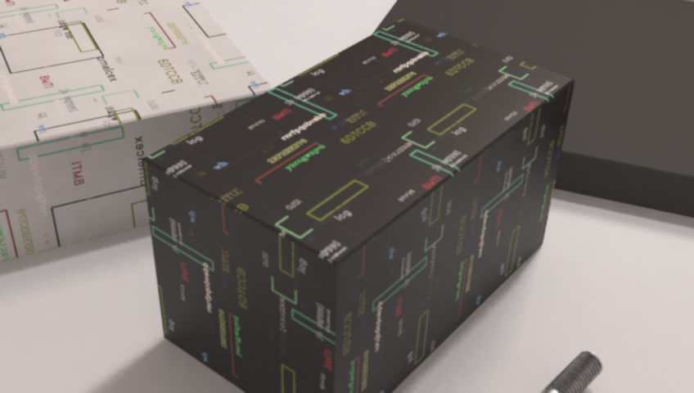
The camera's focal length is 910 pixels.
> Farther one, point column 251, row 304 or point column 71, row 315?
point column 71, row 315
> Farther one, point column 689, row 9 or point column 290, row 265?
point column 689, row 9
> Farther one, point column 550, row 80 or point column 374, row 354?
point column 550, row 80
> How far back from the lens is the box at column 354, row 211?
about 27.2 centimetres
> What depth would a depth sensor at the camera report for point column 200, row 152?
about 29.5 centimetres
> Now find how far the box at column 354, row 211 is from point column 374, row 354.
about 5.3 centimetres
